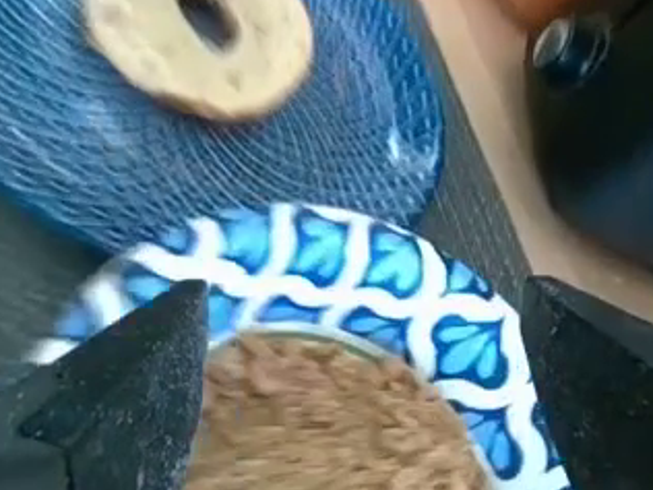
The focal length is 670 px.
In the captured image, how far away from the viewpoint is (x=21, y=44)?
219mm

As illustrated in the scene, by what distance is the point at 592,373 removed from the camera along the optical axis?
0.09 m

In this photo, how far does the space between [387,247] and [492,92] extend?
18.7 centimetres

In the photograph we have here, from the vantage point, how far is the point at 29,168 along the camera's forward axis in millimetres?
192

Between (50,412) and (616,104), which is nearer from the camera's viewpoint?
(50,412)

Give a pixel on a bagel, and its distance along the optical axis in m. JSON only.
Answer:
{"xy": [199, 11], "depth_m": 0.255}

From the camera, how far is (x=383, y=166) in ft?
0.90

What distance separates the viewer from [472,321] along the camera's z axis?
0.23m

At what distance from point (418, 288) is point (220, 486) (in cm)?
8.8

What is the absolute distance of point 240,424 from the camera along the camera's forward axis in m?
0.19

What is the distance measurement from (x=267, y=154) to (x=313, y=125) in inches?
1.19

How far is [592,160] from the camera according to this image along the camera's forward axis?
0.31 meters

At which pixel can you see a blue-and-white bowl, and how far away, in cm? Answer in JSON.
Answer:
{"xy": [344, 273], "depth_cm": 21.6}

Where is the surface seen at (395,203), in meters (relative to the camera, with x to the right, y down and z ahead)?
(0.026, -0.016, 0.260)

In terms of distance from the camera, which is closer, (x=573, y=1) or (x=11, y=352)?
(x=11, y=352)

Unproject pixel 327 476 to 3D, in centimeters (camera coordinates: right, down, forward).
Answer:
(0.0, 6.1, 18.3)

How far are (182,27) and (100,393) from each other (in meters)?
0.20

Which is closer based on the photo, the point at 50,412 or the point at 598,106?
the point at 50,412

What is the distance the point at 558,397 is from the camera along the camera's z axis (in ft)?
0.32
